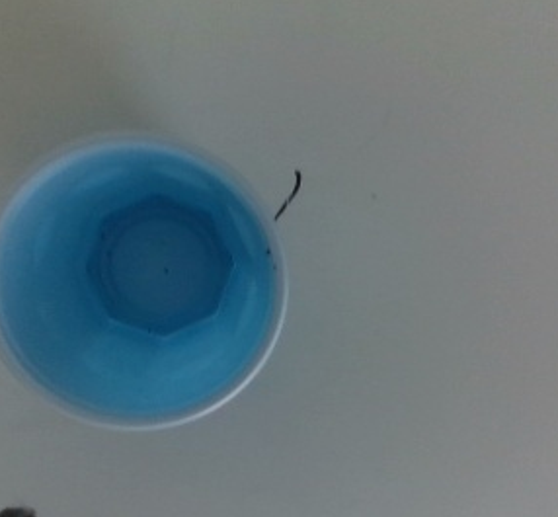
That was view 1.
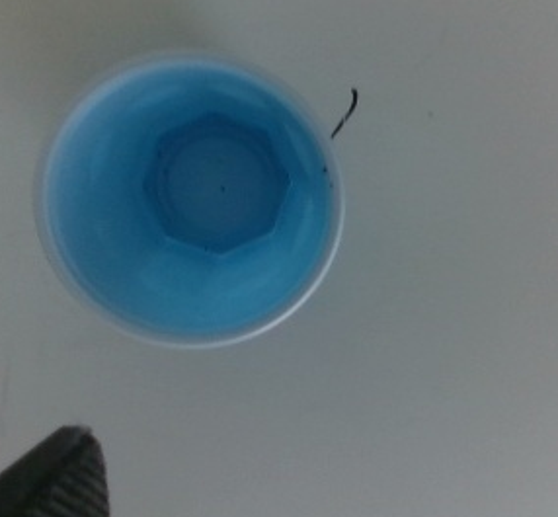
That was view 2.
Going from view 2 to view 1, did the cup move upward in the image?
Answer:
no
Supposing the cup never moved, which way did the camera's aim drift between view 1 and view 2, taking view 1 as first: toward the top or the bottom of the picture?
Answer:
the bottom
